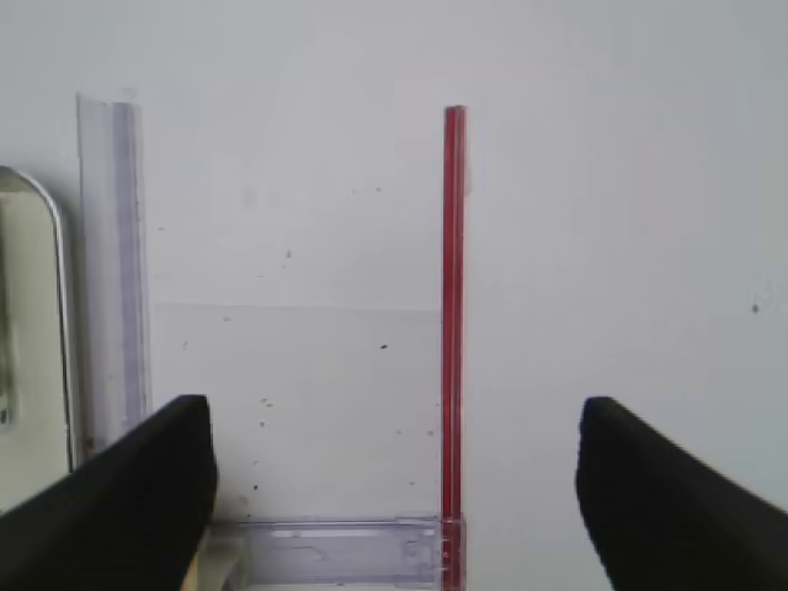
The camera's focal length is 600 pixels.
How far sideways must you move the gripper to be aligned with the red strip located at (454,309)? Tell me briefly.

3.1 centimetres to the right or so.

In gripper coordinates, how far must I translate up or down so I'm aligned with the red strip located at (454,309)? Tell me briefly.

Shift 5.5 centimetres down.

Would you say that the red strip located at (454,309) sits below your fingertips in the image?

No.

